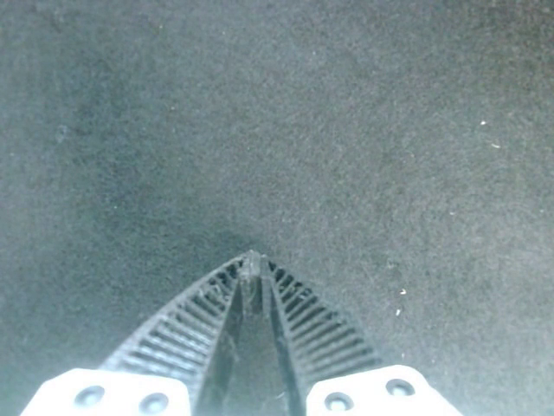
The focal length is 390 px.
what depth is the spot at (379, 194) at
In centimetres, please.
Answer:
16.3 centimetres
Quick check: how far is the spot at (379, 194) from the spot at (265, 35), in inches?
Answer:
3.3 inches
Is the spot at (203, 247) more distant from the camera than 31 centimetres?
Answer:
Nope
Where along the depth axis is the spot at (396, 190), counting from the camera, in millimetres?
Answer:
163 millimetres
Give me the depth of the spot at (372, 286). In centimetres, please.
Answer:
16.2 centimetres
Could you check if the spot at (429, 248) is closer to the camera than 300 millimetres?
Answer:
Yep
